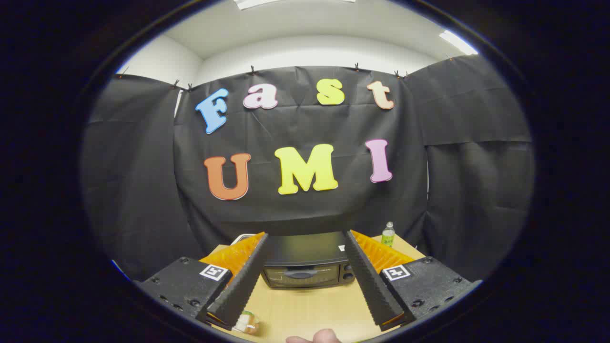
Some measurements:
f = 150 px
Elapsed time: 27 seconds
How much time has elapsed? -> The elapsed time is 27 seconds.
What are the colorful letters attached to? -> A black curtain
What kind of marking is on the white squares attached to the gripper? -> Black-and-white square marker patterns
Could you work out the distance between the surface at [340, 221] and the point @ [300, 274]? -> ~56.7 centimetres
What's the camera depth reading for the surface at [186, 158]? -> Approximately 77.6 centimetres.
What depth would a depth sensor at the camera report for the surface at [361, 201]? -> The depth is 93.0 centimetres.
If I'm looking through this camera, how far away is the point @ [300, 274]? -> About 39.6 centimetres from the camera.
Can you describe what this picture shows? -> A fisheye view from a gripper shows a dark toaster-oven-like appliance on a light wooden table, in front of black curtains decorated with colorful letters.
